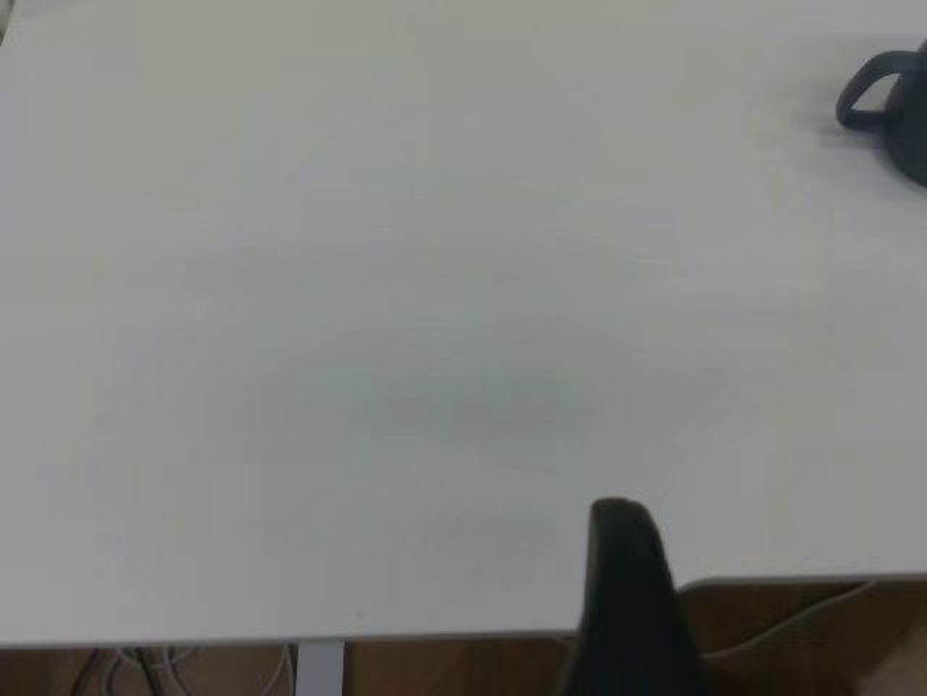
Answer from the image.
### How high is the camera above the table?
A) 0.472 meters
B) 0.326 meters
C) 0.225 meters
A)

